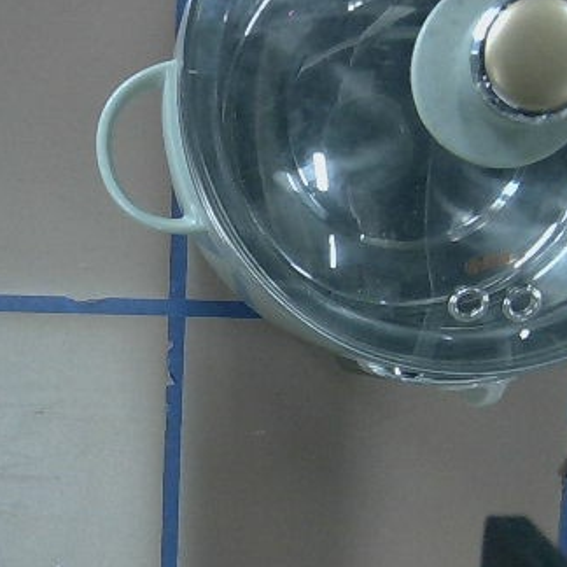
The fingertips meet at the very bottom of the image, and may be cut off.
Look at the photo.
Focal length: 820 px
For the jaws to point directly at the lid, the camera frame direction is up.
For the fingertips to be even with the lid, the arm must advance 16.0 cm.
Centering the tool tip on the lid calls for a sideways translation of 8.4 cm right.
